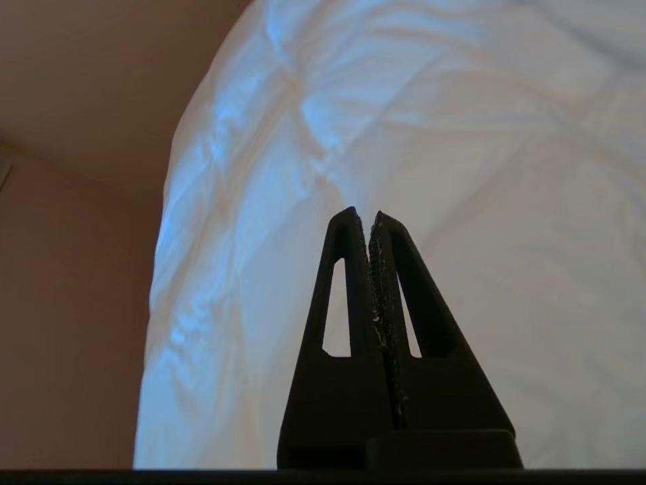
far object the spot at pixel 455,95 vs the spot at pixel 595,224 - the spot at pixel 455,95
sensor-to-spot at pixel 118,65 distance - 1.793 metres
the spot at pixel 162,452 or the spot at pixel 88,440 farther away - the spot at pixel 88,440
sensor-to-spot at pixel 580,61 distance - 0.443 metres
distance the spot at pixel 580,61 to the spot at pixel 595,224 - 0.187 metres
